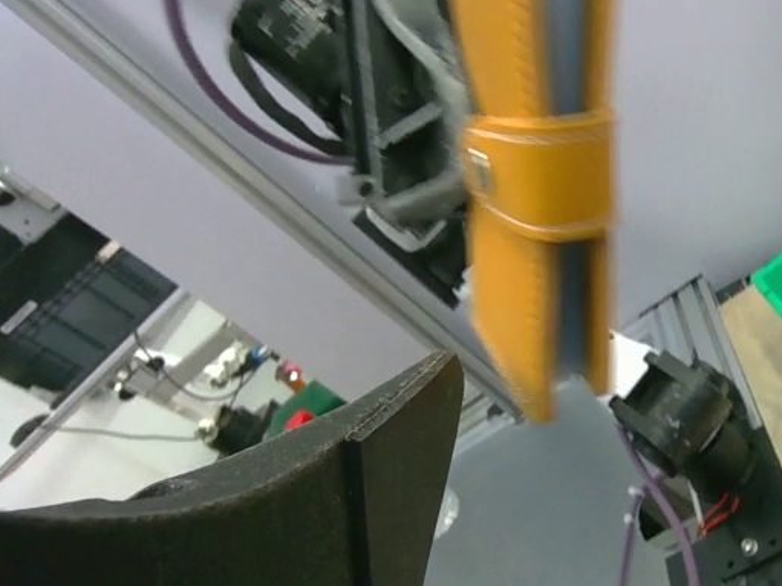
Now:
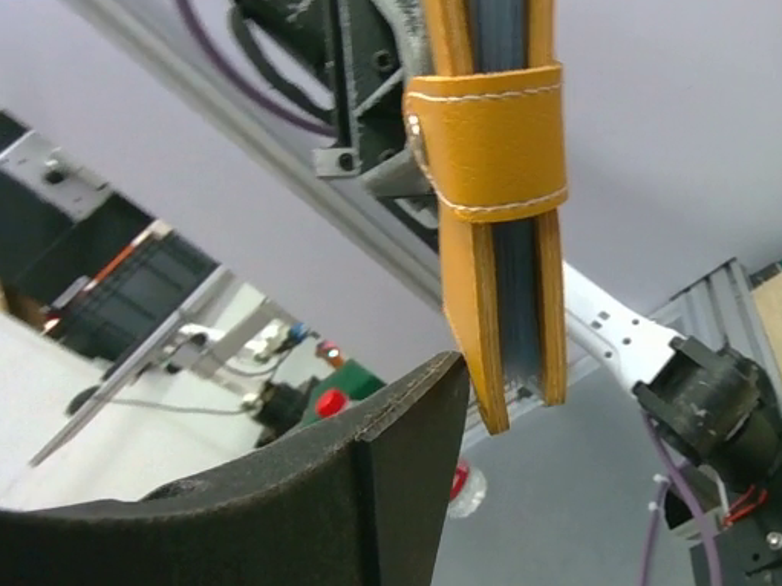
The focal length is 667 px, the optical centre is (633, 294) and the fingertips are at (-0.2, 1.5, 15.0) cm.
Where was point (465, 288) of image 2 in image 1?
[518, 295]
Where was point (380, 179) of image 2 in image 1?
[407, 205]
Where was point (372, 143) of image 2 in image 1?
[391, 171]
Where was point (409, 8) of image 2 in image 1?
[441, 52]
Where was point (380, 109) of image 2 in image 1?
[403, 142]
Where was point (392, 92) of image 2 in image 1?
[425, 128]
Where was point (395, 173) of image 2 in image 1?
[424, 199]
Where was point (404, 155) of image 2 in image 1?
[439, 183]
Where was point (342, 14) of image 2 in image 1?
[361, 54]
